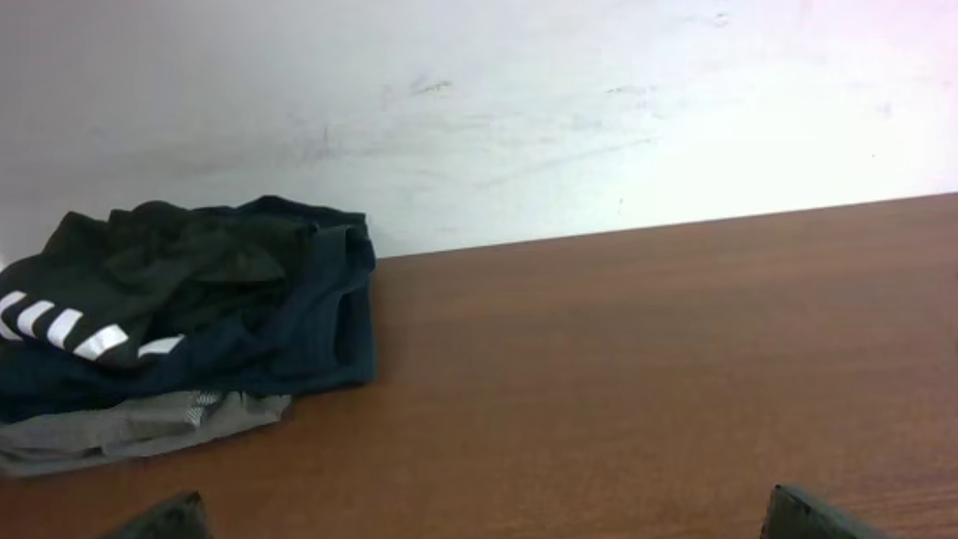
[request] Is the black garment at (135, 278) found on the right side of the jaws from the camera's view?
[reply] no
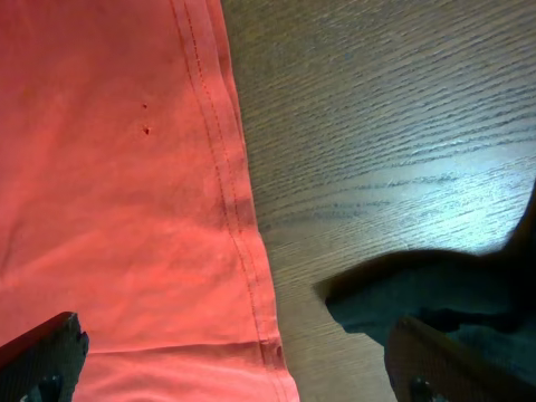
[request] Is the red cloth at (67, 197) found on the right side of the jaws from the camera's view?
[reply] no
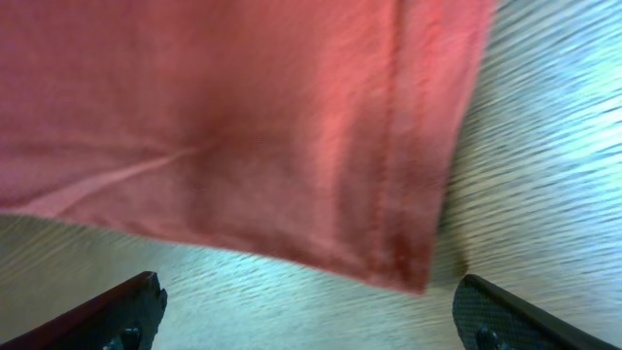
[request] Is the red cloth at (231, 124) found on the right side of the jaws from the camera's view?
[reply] no
